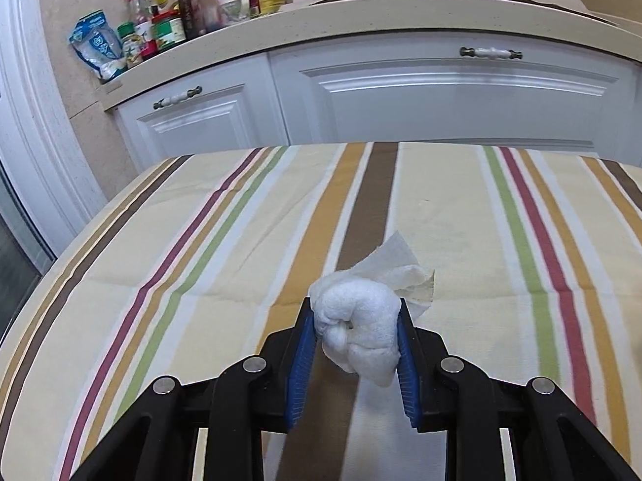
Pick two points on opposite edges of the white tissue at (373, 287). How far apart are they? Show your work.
Real size ≈ 5.7 cm
Edges: (336, 363), (400, 235)
Size in pixels = √((400 − 336)² + (363 − 235)²) = 143 px
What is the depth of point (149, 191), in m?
0.347
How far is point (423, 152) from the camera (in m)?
0.313
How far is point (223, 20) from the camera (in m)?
0.490
